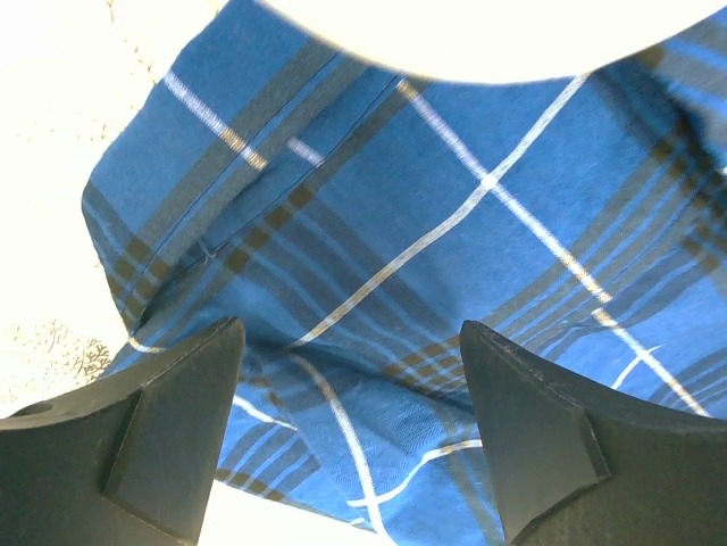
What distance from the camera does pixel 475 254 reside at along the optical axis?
0.150m

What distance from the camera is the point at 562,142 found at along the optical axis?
0.473ft

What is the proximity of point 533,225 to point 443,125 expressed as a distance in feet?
0.150

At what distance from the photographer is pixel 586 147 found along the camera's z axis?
14.6cm

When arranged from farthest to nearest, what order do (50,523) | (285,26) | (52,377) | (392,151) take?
(52,377)
(392,151)
(285,26)
(50,523)

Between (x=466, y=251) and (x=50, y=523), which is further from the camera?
(x=466, y=251)

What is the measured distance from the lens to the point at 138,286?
13.7 centimetres

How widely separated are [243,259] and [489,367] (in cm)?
8.4

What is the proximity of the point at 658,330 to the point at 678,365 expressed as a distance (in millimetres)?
63

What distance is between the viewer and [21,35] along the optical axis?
12.3 cm

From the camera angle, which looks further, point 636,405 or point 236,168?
point 236,168

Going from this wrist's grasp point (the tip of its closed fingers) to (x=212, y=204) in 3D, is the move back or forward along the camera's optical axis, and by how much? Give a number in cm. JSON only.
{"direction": "back", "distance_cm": 2.8}

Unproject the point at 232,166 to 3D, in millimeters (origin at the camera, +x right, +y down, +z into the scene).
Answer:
(-32, -29, 116)

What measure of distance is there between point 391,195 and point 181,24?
0.257ft

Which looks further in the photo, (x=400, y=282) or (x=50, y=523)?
(x=400, y=282)

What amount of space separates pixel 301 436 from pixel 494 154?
13.1 cm

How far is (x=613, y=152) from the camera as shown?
0.485ft

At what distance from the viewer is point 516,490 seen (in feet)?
0.329

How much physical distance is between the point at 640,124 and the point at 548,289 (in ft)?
0.204

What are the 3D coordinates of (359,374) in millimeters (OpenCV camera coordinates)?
(2, 39, 181)

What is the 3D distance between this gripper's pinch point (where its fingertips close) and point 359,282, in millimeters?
17

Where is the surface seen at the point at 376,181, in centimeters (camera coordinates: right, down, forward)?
(0.7, -3.0, 13.9)

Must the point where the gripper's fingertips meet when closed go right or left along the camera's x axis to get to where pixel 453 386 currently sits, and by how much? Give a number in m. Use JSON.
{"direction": "right", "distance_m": 0.043}

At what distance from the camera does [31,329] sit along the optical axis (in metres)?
0.171

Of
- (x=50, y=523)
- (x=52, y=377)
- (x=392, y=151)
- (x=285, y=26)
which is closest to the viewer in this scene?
(x=50, y=523)

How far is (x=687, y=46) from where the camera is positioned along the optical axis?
0.108 metres

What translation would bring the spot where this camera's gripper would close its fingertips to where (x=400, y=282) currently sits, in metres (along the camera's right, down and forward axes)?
(0.017, -0.016, 0.005)
